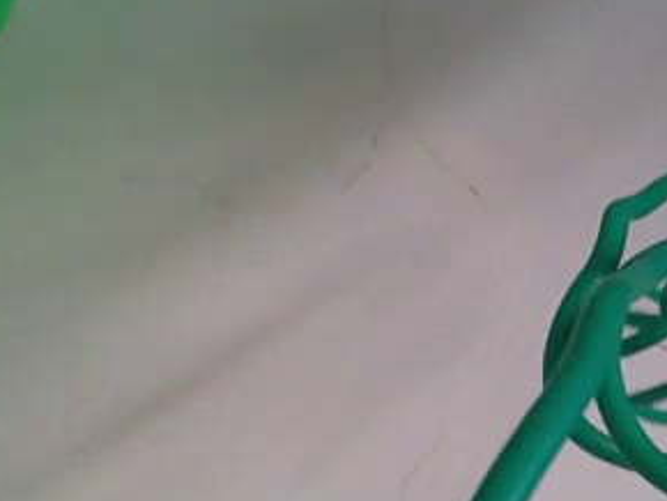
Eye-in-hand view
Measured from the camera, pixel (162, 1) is 281 mm away.
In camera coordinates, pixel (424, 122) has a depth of 294 mm.
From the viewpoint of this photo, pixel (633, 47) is 357 mm away.
